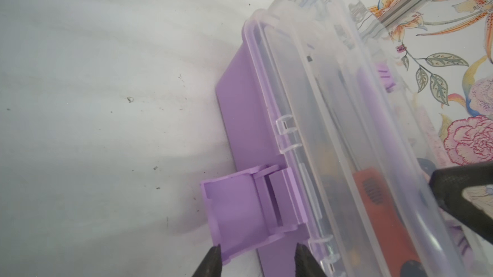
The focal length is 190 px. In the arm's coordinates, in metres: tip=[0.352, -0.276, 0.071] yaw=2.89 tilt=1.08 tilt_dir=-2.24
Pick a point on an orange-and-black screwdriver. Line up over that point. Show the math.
Orange-and-black screwdriver: pixel (380, 219)
Going straight down, the gripper lands at: (233, 258)
Error right in the image: about 0.054 m
Error up in the image: about 0.018 m
Image right, in the arm's axes = (cos(yaw), sin(yaw)) = (cos(2.89), sin(2.89)) = (-0.969, 0.249)
Image up, in the arm's axes = (-sin(yaw), cos(yaw)) = (-0.249, -0.969)
Move = error right * image right + error up * image up = 0.054 * (-0.969, 0.249) + 0.018 * (-0.249, -0.969) = (-0.057, -0.004) m
Goal = tip + move = (0.352, -0.276) + (-0.057, -0.004) = (0.295, -0.280) m
Length of the move = sqrt((-0.057)^2 + (-0.004)^2) = 0.057 m
Lined up before the move (within 0.02 m)? 0.057 >= 0.02, so no
